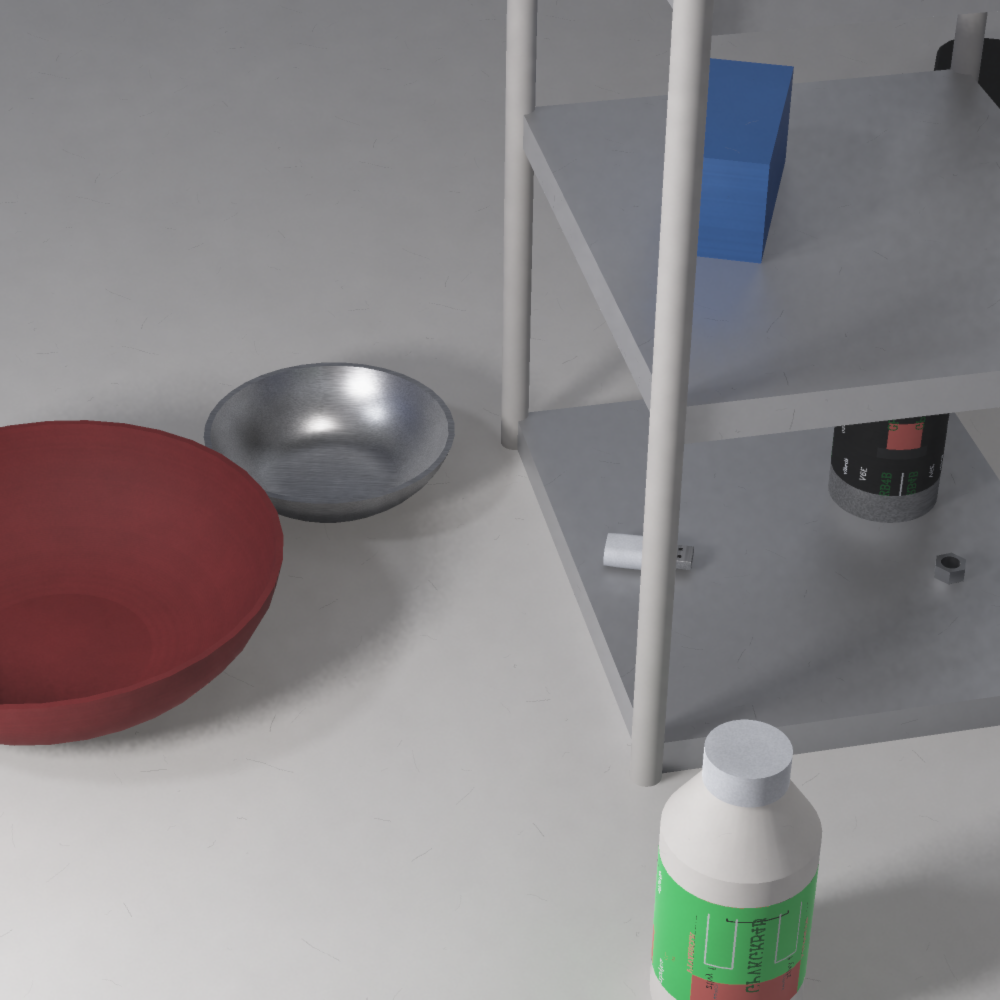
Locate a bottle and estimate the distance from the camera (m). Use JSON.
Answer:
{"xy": [736, 874], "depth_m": 0.822}

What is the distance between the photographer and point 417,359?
4.055 feet

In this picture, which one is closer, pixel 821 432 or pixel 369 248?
pixel 821 432

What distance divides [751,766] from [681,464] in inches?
5.04

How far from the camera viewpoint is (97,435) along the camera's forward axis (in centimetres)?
108.6

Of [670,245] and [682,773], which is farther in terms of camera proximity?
[682,773]

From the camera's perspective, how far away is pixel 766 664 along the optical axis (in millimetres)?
1017

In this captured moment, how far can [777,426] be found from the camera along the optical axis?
0.895 metres

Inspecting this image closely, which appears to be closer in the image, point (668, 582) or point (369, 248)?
point (668, 582)

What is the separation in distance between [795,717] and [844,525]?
13.7cm

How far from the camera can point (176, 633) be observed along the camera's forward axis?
3.433ft

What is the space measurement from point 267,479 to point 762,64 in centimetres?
30.8

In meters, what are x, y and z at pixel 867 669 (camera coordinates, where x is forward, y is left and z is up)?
(1.015, -0.154, -0.071)

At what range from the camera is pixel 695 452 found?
114.2 centimetres

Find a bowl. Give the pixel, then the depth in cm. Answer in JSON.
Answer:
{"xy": [333, 438], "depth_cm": 116.9}

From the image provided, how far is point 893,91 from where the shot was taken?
3.573ft

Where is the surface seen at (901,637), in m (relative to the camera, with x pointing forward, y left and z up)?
(1.032, -0.171, -0.058)

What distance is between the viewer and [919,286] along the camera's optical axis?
0.951 meters

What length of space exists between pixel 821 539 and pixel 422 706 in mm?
202
